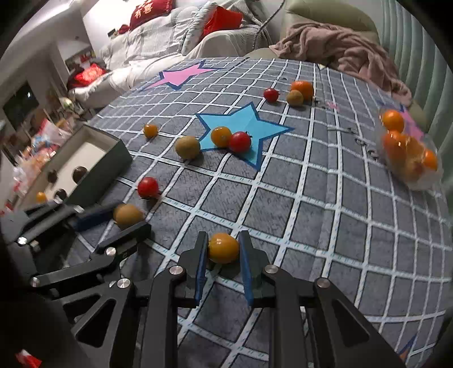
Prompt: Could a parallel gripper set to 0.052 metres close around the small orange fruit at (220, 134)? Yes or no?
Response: yes

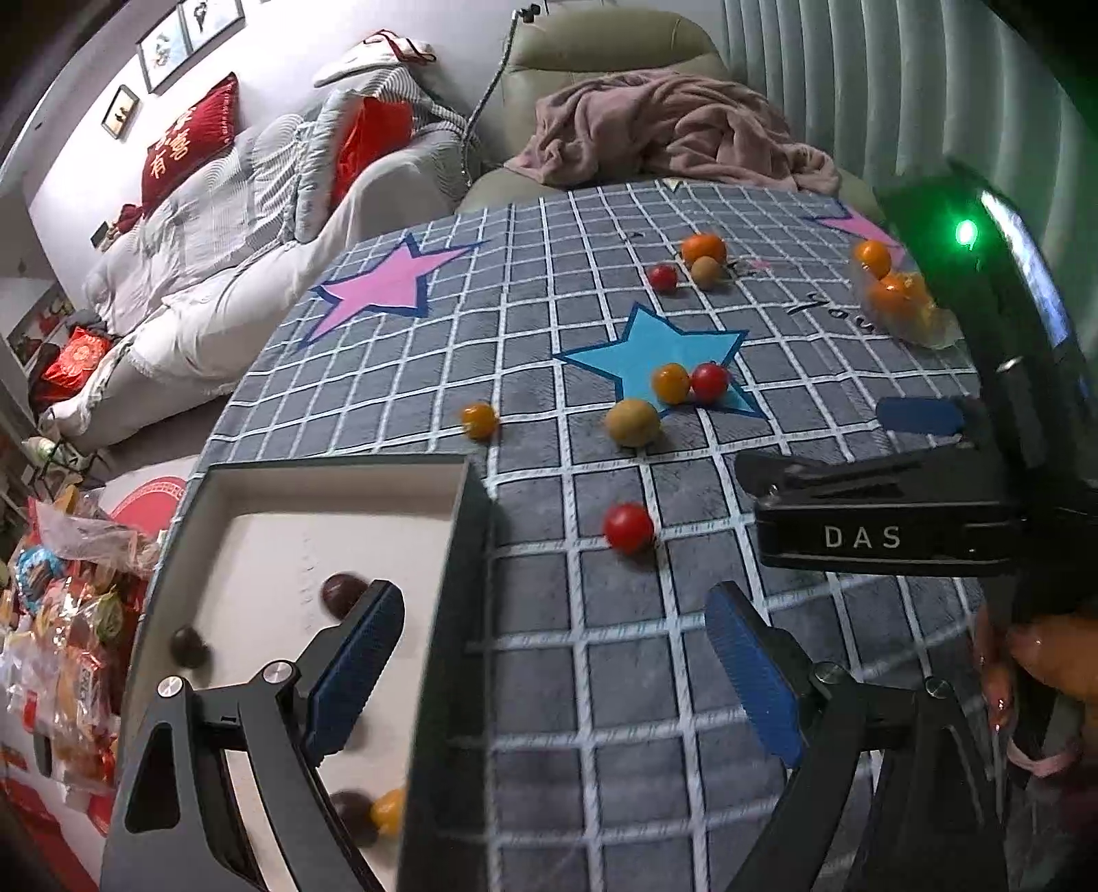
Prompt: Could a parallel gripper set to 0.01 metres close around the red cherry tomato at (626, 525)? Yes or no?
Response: no

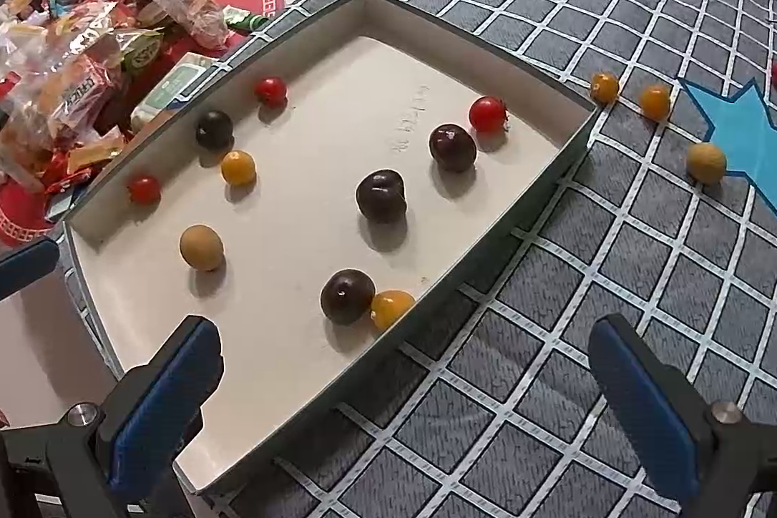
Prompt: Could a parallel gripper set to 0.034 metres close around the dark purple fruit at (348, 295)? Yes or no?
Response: yes

